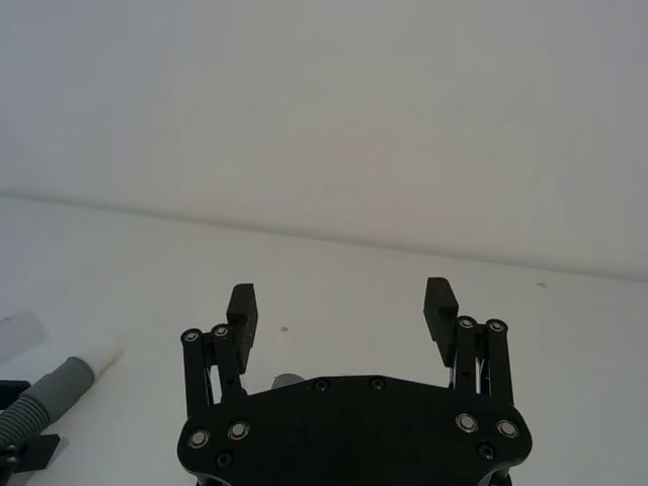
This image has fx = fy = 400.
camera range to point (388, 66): 36 cm
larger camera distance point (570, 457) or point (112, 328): point (112, 328)
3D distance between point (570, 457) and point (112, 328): 38 cm
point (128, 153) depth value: 47 cm
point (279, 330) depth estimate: 36 cm
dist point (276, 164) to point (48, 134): 28 cm
